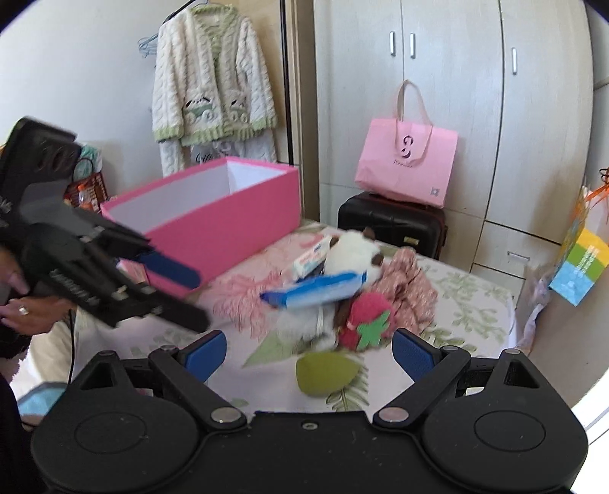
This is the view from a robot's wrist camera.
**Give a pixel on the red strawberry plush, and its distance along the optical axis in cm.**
(367, 319), 24.7 centimetres

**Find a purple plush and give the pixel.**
I can't find the purple plush in this picture.

